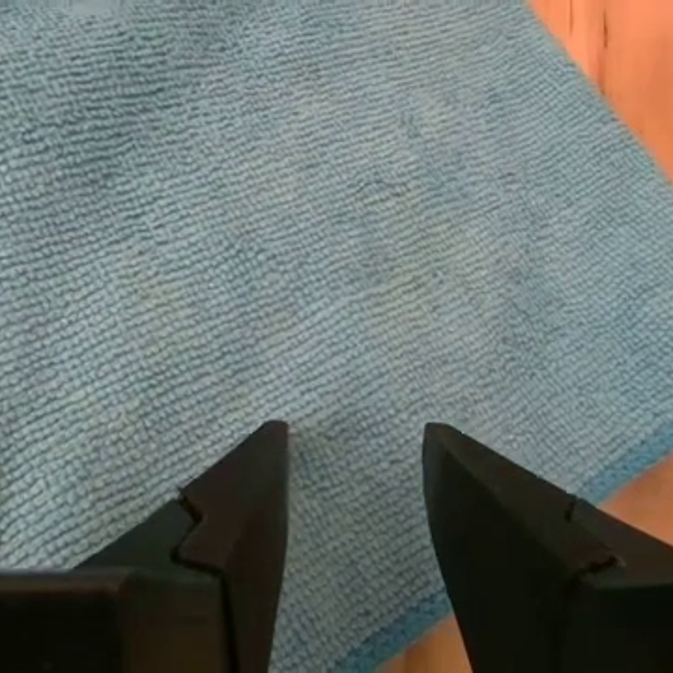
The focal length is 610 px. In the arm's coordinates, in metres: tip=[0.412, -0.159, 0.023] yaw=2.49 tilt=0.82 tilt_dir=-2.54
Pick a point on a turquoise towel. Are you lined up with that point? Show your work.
Turquoise towel: pixel (107, 230)
Spot straight below the gripper: (353, 451)
Gap right in the image ≈ -0.049 m
Gap up in the image ≈ 0.037 m
Image right, in the arm's axes = (cos(yaw), sin(yaw)) = (cos(2.49), sin(2.49)) = (-0.795, 0.606)
Image up, in the arm's axes = (-sin(yaw), cos(yaw)) = (-0.606, -0.795)
Move = gap right * image right + gap up * image up = -0.049 * (-0.795, 0.606) + 0.037 * (-0.606, -0.795) = (0.017, -0.059) m
Goal = tip + move = (0.412, -0.159) + (0.017, -0.059) = (0.429, -0.218) m
Distance to move = sqrt(0.017^2 + (-0.059)^2) = 0.061 m
Lined up (within 0.02 m)? 0.061 >= 0.02, so no
